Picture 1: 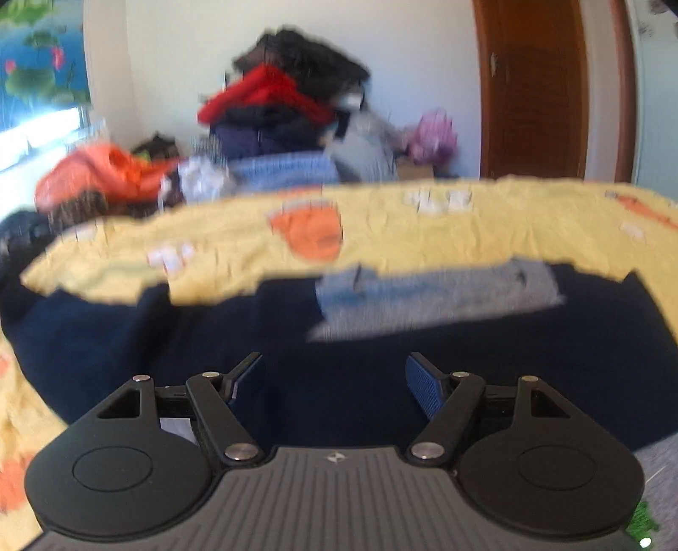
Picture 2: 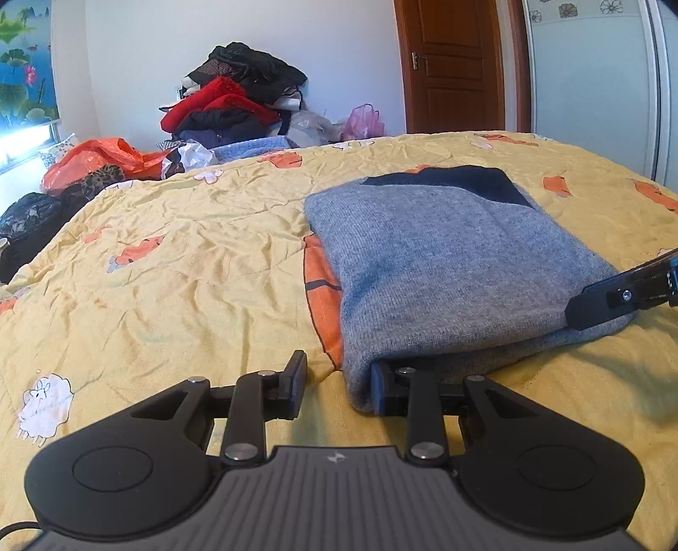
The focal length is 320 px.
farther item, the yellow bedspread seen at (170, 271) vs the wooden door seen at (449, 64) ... The wooden door.
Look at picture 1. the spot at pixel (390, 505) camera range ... 0.04 m.
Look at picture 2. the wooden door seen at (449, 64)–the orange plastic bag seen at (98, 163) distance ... 2.43 m.
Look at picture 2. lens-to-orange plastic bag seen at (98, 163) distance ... 0.72 m.
